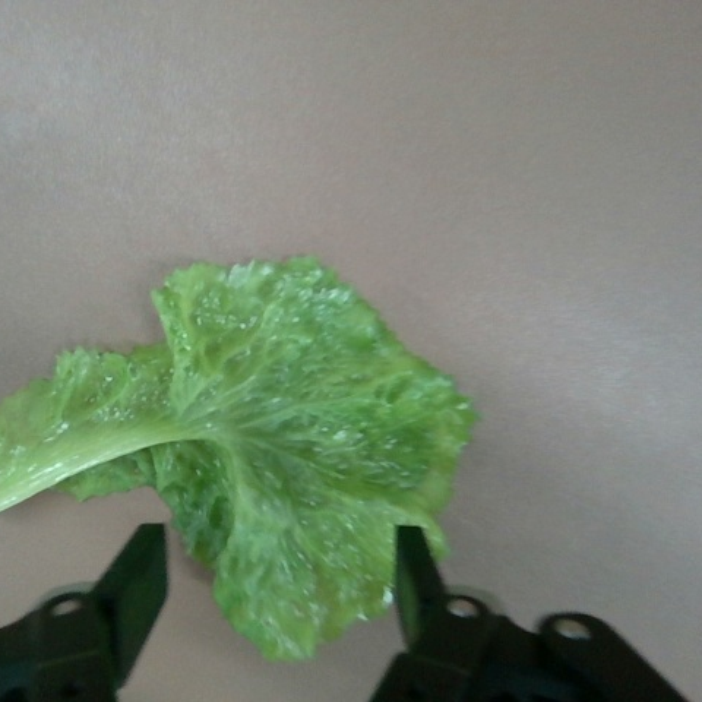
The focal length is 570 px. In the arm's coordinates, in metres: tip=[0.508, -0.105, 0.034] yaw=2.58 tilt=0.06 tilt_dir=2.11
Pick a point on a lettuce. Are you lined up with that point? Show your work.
Lettuce: pixel (281, 433)
Going straight down, the gripper lands at: (279, 537)
Error right in the picture: about 0.001 m
Error up in the picture: about 0.035 m
Picture right, in the arm's axes = (cos(yaw), sin(yaw)) = (cos(2.58), sin(2.58)) = (-0.846, 0.533)
Picture up, in the arm's axes = (-sin(yaw), cos(yaw)) = (-0.533, -0.846)
Move = error right * picture right + error up * picture up = 0.001 * (-0.846, 0.533) + 0.035 * (-0.533, -0.846) = (-0.020, -0.029) m
New position = tip + move = (0.508, -0.105) + (-0.020, -0.029) = (0.488, -0.134) m
Length of the move = sqrt((-0.020)^2 + (-0.029)^2) = 0.035 m
Lined up (within 0.02 m)? 0.035 >= 0.02, so no
